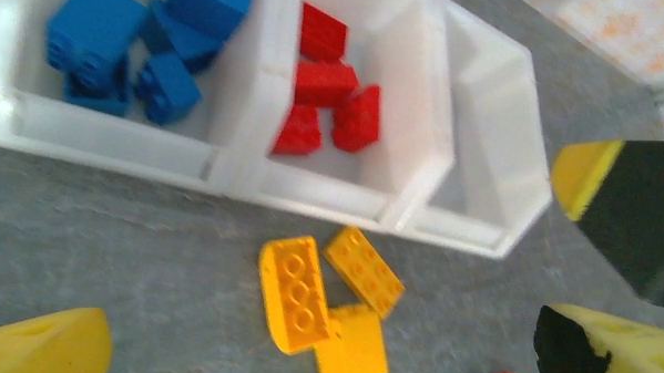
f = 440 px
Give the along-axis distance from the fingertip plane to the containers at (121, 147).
Around 12.8 cm forward.

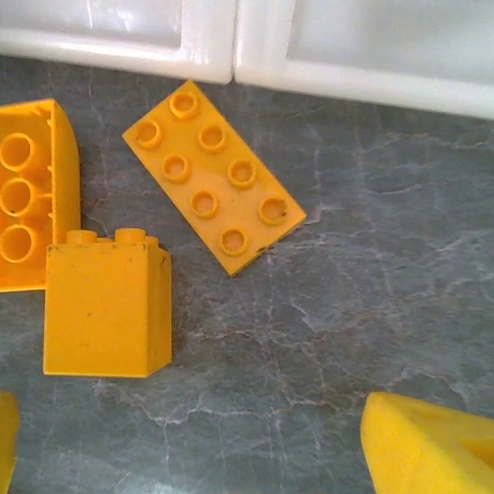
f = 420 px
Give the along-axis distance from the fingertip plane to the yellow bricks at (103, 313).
Around 3.3 cm forward.

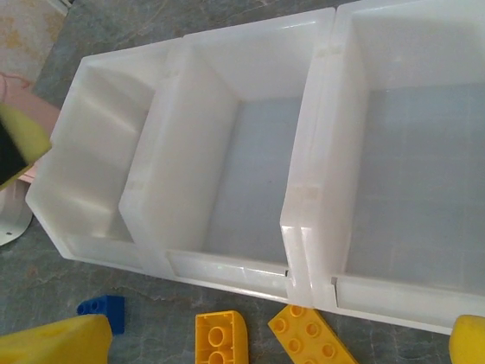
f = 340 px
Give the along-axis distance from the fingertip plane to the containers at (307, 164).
Around 10.3 cm forward.

